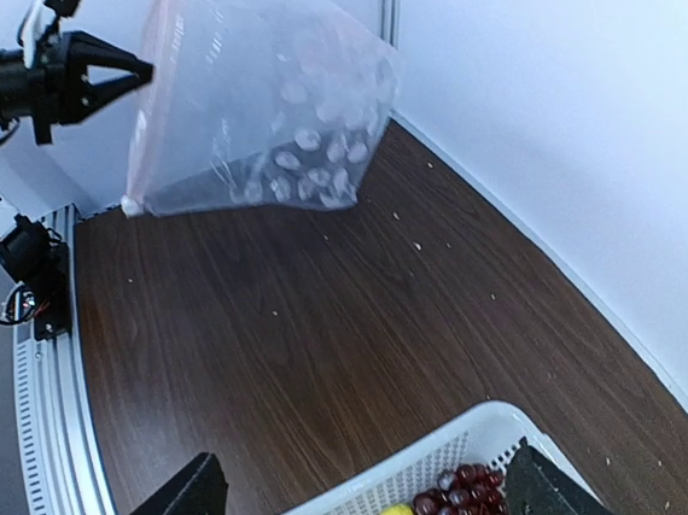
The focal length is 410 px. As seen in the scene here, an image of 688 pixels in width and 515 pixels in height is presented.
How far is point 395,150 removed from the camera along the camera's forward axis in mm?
786

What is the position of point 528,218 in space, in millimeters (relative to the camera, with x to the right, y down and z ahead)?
(315, -66, 653)

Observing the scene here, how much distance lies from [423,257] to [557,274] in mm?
216

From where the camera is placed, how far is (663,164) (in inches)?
15.28

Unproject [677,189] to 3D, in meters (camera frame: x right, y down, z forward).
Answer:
(0.408, -0.083, 0.380)

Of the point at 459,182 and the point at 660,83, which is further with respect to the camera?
the point at 459,182

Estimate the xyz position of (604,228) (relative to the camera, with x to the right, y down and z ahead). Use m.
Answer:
(0.376, -0.042, 0.510)

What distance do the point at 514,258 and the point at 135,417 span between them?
0.584 metres

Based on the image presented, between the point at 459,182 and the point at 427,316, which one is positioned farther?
the point at 459,182

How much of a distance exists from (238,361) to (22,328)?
0.385m

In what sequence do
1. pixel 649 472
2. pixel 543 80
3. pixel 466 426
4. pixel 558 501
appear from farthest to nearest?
pixel 543 80 > pixel 649 472 > pixel 466 426 > pixel 558 501

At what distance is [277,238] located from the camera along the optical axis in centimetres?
63.2

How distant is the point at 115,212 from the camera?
26.86 inches

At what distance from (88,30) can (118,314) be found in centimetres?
45.5

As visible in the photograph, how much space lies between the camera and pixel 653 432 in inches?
15.67

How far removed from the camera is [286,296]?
0.561 m

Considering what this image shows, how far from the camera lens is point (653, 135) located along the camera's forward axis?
1.270 ft

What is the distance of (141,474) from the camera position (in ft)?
1.287

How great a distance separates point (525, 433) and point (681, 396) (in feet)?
1.126

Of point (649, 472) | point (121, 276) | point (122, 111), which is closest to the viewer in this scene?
point (649, 472)

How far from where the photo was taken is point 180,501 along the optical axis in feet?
0.226

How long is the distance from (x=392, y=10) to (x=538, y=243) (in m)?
0.549

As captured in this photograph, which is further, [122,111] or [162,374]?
[122,111]
